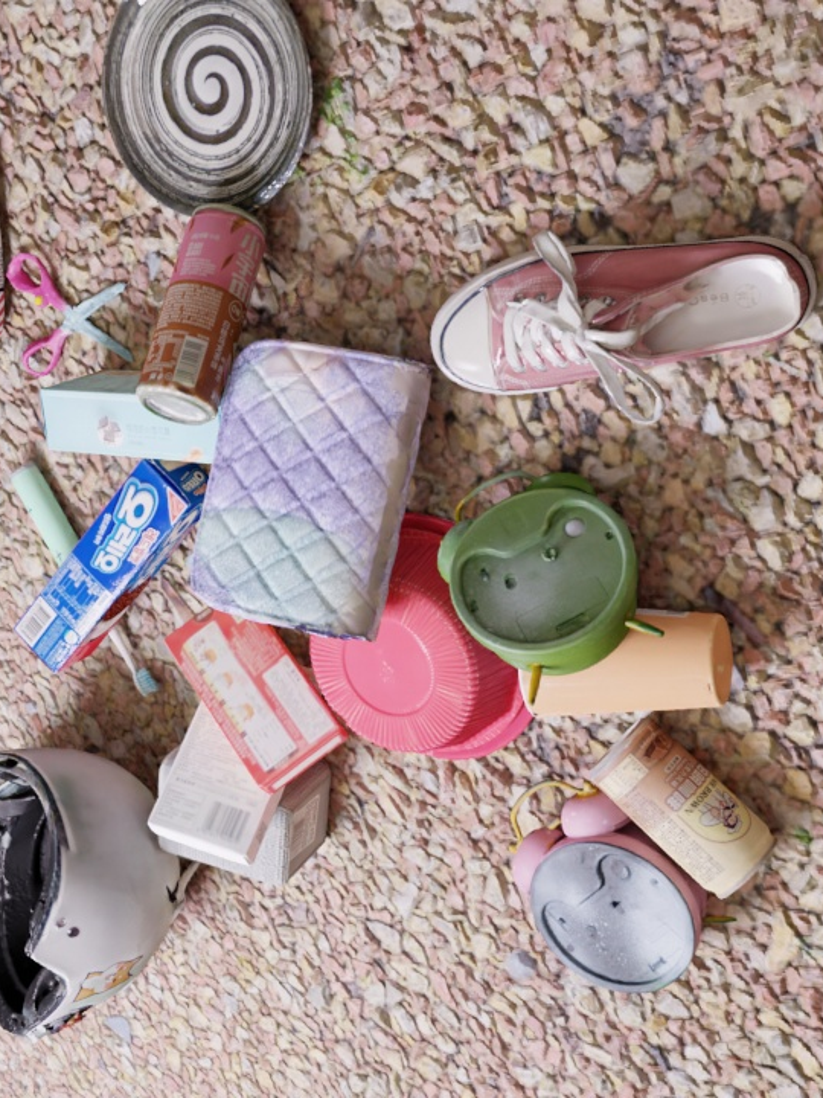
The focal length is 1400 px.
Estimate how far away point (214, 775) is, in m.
1.058
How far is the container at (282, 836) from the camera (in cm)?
112.4
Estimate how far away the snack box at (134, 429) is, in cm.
105.6
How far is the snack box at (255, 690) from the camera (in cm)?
106.2
